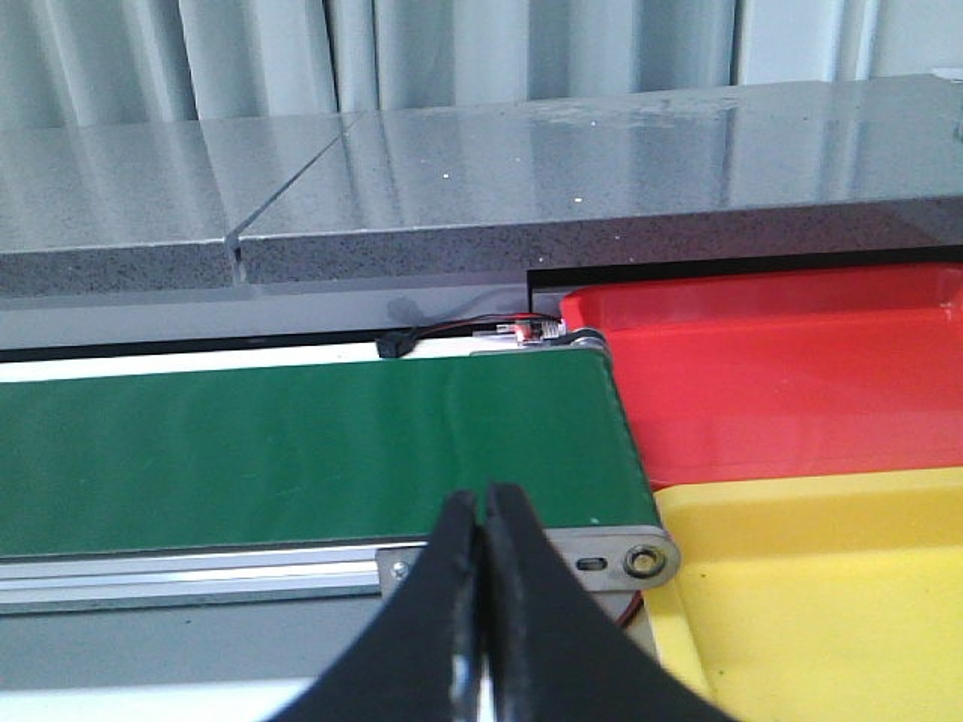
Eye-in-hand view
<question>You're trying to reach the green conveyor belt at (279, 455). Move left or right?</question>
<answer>left</answer>
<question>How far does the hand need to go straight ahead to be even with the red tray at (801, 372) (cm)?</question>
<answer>about 36.1 centimeters</answer>
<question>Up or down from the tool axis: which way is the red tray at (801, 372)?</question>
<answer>down</answer>
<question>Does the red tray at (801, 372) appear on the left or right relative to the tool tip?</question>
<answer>right</answer>
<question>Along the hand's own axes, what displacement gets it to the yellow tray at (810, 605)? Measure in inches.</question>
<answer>right: 5.5 inches, down: 5.7 inches, forward: 6.2 inches</answer>
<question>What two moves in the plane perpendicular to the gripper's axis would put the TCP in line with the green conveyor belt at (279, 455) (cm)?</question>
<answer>left: 9.1 centimeters, down: 9.3 centimeters</answer>
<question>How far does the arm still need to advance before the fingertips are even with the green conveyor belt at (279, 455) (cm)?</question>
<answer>about 19.8 centimeters</answer>
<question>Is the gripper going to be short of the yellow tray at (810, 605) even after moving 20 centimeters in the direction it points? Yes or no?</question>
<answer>no</answer>
